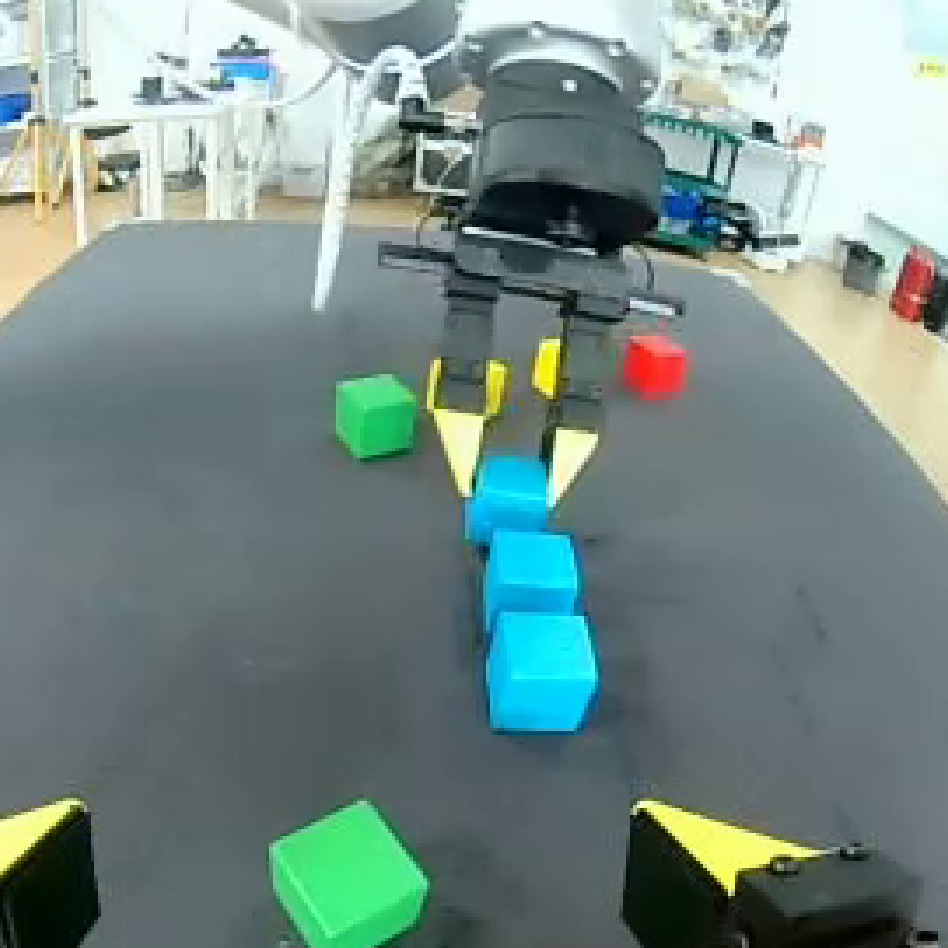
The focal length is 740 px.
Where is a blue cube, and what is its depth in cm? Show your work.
Pixel: (540, 652)
Edge pixels: (542, 617), (542, 729)
Size in pixels = 729 - 617 = 112 px
Physical size ~ 3.8 cm
Depth = focal length * physical size / size in pixels = 740 * 3.8 / 112 = 25.1 cm
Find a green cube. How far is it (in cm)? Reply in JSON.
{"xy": [344, 876], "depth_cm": 17.0}
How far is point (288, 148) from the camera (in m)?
3.658
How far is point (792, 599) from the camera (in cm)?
31.1
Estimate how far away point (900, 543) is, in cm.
35.4
